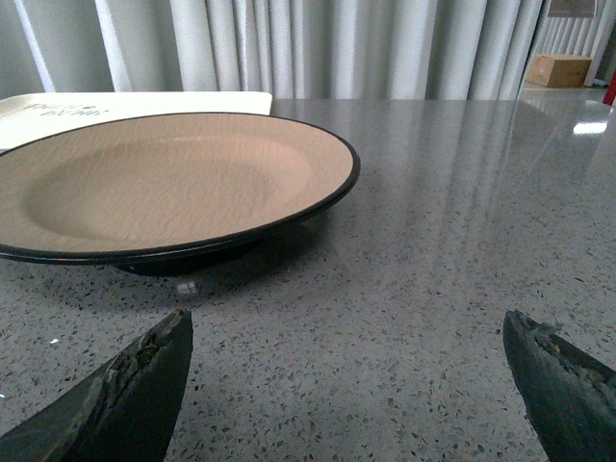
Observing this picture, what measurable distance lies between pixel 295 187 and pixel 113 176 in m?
0.131

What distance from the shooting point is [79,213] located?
227 mm

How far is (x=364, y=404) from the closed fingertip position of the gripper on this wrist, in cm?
6.0

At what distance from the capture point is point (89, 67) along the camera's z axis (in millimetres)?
630

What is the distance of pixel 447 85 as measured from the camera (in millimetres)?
658

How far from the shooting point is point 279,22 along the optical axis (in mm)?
567

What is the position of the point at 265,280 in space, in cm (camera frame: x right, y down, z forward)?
(-2.3, 2.4, 20.8)

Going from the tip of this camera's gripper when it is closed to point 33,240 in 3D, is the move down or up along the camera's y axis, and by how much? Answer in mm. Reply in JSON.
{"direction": "up", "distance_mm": 21}

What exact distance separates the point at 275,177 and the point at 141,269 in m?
0.105

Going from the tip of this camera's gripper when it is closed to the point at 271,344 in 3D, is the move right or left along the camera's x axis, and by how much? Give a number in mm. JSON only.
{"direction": "left", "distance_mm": 24}

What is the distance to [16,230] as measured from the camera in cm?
17.2

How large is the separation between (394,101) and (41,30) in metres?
0.551

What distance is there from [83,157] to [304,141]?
15.5 centimetres

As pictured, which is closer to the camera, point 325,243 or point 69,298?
point 69,298

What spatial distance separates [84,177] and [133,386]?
225mm

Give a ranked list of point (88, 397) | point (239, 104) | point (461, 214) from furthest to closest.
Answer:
1. point (239, 104)
2. point (461, 214)
3. point (88, 397)

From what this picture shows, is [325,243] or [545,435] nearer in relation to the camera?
[545,435]

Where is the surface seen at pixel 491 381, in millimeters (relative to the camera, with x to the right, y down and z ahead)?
(73, 58, 151)

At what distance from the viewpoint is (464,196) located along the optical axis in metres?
0.307

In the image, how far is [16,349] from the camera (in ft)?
0.544

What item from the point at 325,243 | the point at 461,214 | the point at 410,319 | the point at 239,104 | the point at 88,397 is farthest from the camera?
the point at 239,104

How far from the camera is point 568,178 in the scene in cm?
34.3

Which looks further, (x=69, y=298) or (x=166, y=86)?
(x=166, y=86)

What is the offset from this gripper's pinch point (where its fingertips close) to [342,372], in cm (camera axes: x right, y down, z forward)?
(0.6, 3.3, 5.5)

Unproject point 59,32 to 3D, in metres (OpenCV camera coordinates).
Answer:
(-0.383, -0.312, 0.583)

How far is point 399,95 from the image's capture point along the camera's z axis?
2.160ft

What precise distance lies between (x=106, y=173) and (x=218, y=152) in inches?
3.20
